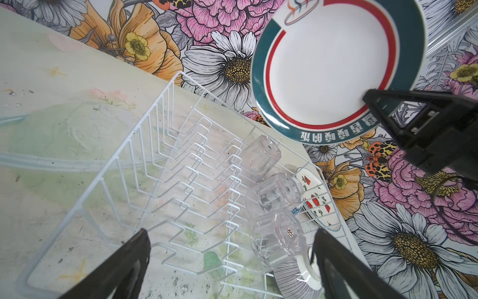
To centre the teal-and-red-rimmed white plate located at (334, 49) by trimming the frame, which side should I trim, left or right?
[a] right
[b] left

b

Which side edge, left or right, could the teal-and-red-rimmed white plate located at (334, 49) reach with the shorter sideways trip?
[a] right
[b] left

a

